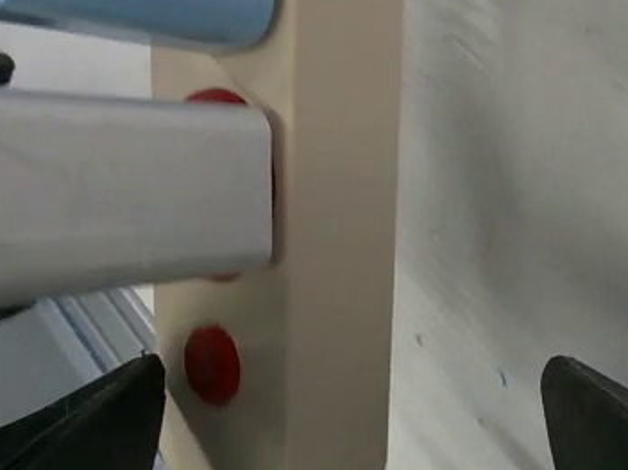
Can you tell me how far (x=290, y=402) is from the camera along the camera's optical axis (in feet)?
0.39

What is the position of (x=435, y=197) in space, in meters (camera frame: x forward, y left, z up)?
(0.206, -0.036, 0.011)

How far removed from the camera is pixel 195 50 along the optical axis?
0.13m

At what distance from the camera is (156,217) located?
0.11 metres

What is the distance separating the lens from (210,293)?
0.13 meters

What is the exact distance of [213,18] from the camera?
0.365ft

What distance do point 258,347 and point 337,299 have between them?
16mm

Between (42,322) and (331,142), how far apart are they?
39.3cm

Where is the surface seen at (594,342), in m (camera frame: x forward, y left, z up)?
(0.176, -0.072, -0.028)

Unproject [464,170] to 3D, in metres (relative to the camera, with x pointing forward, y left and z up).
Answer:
(0.196, -0.042, 0.018)

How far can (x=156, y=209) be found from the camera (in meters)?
0.11

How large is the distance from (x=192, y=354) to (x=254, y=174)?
0.138ft

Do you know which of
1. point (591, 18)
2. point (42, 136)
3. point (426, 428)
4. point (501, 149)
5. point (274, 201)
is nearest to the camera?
point (42, 136)

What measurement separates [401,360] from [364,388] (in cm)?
10.4

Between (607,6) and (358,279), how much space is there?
0.09 m

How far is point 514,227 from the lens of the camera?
0.19 meters

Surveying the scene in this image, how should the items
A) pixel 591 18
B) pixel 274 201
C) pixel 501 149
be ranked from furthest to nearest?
1. pixel 501 149
2. pixel 591 18
3. pixel 274 201

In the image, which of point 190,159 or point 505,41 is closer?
point 190,159

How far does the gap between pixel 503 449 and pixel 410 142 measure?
0.10 m

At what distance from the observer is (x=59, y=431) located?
10.1cm

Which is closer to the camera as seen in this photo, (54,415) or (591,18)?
(54,415)

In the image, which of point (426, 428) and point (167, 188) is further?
point (426, 428)

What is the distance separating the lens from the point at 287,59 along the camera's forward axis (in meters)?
0.12
